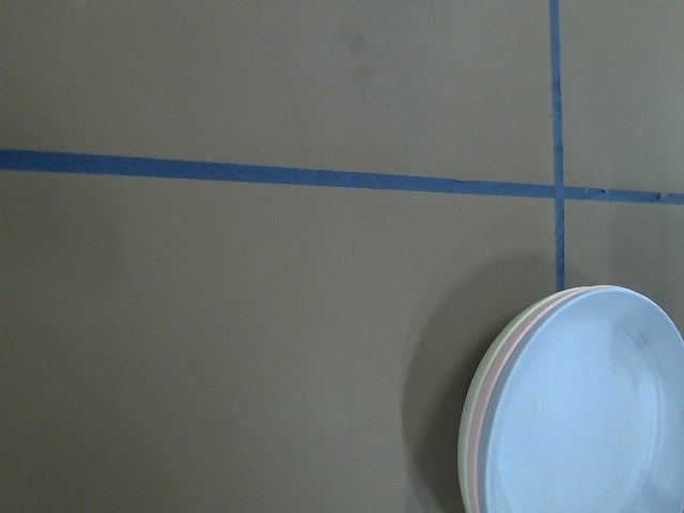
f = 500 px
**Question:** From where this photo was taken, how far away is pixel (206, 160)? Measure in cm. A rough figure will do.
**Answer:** 28 centimetres

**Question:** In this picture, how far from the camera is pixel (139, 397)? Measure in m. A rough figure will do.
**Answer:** 0.27 metres

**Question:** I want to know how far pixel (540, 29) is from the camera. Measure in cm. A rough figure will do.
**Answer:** 38 centimetres

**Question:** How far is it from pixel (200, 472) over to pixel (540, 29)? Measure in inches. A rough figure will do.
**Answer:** 15 inches

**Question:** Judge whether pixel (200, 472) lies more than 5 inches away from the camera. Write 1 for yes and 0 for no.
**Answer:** 1

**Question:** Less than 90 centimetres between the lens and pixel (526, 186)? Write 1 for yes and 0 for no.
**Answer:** 1

